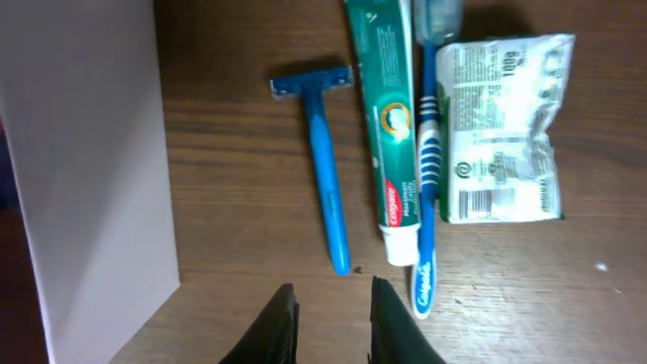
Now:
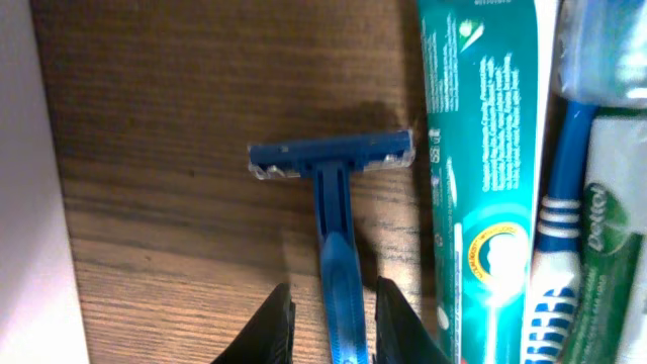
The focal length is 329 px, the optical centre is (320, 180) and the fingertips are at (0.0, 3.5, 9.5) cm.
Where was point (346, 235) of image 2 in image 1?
[322, 116]
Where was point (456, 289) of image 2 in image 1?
[378, 141]
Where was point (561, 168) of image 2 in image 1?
[425, 81]
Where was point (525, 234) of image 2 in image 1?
[406, 108]
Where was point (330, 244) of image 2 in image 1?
[314, 120]
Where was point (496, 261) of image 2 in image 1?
[394, 121]
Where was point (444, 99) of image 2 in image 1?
[362, 47]
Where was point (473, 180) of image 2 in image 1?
[379, 83]
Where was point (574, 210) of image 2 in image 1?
[432, 100]
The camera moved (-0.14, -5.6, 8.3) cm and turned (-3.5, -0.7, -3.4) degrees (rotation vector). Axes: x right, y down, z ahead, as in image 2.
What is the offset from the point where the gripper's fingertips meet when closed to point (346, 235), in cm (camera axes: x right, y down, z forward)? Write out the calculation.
Same point in image 1: (322, 116)
Lens distortion: small
With the camera's turn undone = (322, 116) rotated by (3.5, 0.7, 3.4) degrees = (331, 95)
Parallax in y = 95 - 235 = -140 px
Pixels from centre = 95 - 180 = -85 px
Depth = (focal length × move down - pixels from centre × move ahead) / parallax = (329 × (-5.6) - (-85) × 8.3) / (-140) = (-1842.4 - (-705.5)) / (-140) = -1136.9 / (-140) = 8.1 cm
Right of the camera = (x - centre x) × depth / focal length = (346 - 320) × 8.1 / 329 = 0.6 cm
Down from the camera = (y - centre y) × depth / focal length = (235 - 180) × 8.1 / 329 = 1.4 cm
From the fingertips = (right, down, depth) - fingertips = (0.6, 1.4, 8.1) - (0.0, 3.5, 9.5) = (0.6, -2.1, -1.4) cm
Between the fingers? no
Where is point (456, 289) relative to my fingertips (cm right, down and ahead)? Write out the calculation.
Same point in image 1: (378, 141)
Lens distortion: small
With the camera's turn undone = (378, 141) rotated by (3.5, 0.7, 3.4) degrees = (386, 124)
Parallax in y = 124 - 289 = -165 px
Pixels from centre = 124 - 180 = -56 px
Depth = (focal length × move down - pixels from centre × move ahead) / parallax = (329 × (-5.6) - (-56) × 8.3) / (-165) = (-1842.4 - (-464.8)) / (-165) = -1377.6 / (-165) = 8.3 cm
Right of the camera = (x - centre x) × depth / focal length = (456 - 320) × 8.3 / 329 = 3.4 cm
Down from the camera = (y - centre y) × depth / focal length = (289 - 180) × 8.3 / 329 = 2.7 cm
From the fingertips = (right, down, depth) - fingertips = (3.4, 2.7, 8.3) - (0.0, 3.5, 9.5) = (3.4, -0.8, -1.2) cm
Between the fingers? maybe
